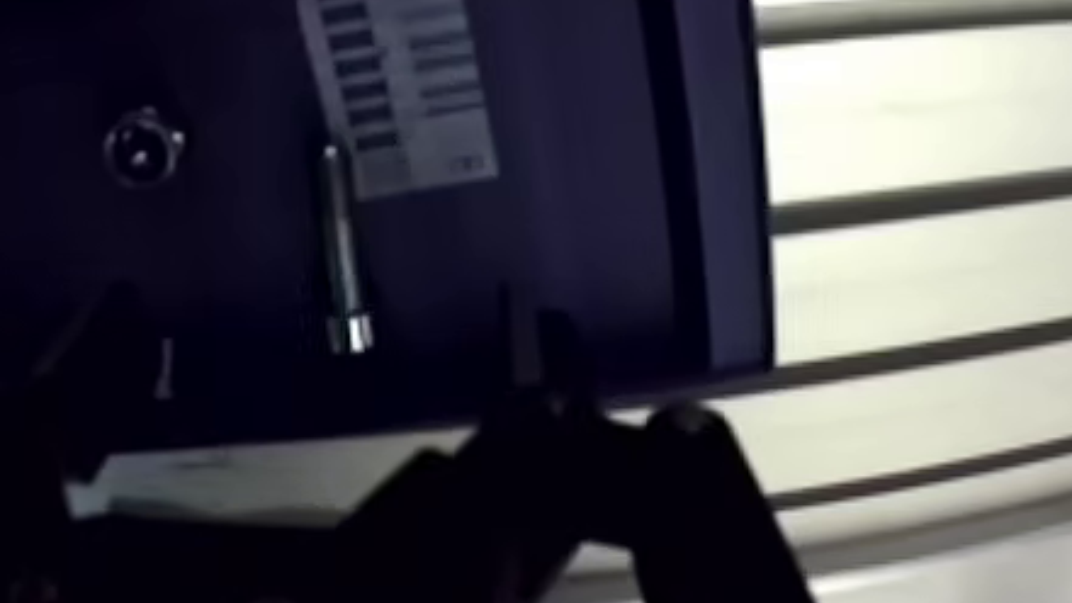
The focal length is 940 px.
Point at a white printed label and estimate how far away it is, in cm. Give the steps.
Location: (385, 30)
Opposite edges: (322, 102), (477, 68)
Span in pixels = √((477 - 322)² + (102 - 68)²) = 159 px
Physical span ≈ 3.5 cm
Depth = focal length · physical span / span in pixels = 940 · 3.5 / 159 = 20.7 cm
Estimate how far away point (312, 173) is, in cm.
20.9
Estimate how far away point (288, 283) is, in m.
0.229
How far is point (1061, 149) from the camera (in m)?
0.211
